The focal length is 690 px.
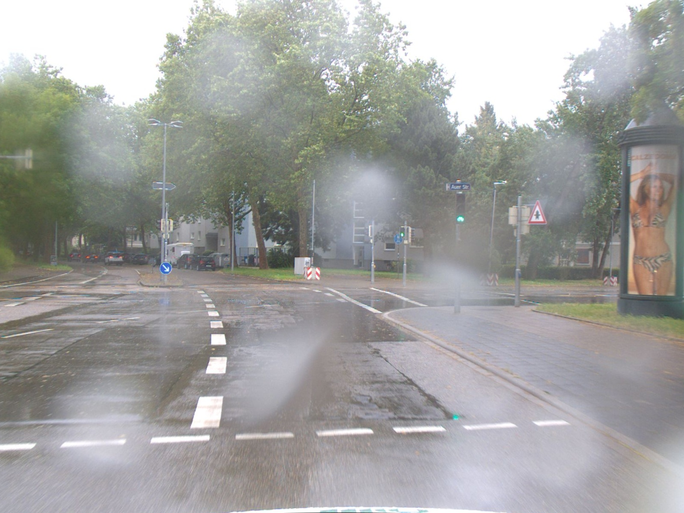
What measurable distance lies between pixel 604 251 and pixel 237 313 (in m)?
59.2

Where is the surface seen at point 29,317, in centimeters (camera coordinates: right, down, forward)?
(-778, 144, 1713)

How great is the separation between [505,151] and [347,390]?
52.7m

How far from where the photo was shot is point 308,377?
8772 mm

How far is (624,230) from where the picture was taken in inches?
665

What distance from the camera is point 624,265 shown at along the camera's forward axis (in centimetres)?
1684

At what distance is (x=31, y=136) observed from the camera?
42.4m

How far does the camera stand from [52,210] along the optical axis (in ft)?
155

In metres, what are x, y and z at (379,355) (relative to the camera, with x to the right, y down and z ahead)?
(0.59, 1.48, 10.78)

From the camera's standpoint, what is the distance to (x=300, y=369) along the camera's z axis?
9470mm

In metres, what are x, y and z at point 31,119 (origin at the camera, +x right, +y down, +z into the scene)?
(-20.12, -8.45, 44.63)

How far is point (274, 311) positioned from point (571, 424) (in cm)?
1332

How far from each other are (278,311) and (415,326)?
558cm

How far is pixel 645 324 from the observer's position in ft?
45.9

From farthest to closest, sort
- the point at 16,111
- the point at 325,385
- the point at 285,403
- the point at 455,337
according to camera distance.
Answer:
the point at 16,111 > the point at 455,337 > the point at 325,385 > the point at 285,403

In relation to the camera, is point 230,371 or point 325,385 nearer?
point 325,385

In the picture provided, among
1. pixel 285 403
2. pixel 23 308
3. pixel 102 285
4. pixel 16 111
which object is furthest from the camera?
pixel 16 111

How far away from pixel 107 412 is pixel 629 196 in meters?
14.0

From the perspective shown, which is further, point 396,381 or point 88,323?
point 88,323

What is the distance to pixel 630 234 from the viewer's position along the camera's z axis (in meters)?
16.8

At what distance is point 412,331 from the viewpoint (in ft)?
46.8

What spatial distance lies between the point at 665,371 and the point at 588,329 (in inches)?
191

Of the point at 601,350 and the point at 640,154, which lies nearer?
the point at 601,350
